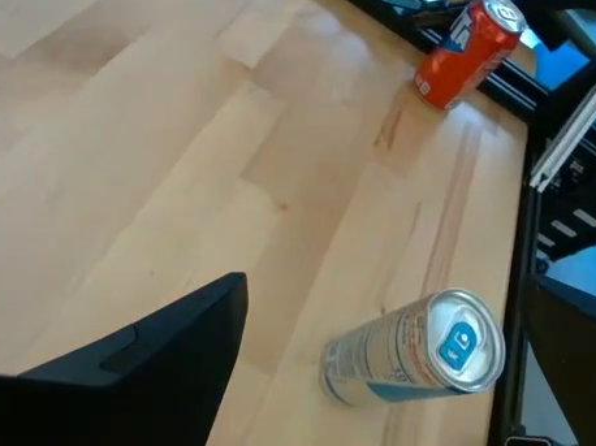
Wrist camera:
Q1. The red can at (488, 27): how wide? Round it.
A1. The red can at (488, 27): about 6 cm.

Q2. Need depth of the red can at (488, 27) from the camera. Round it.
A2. It's roughly 40 cm from the lens.

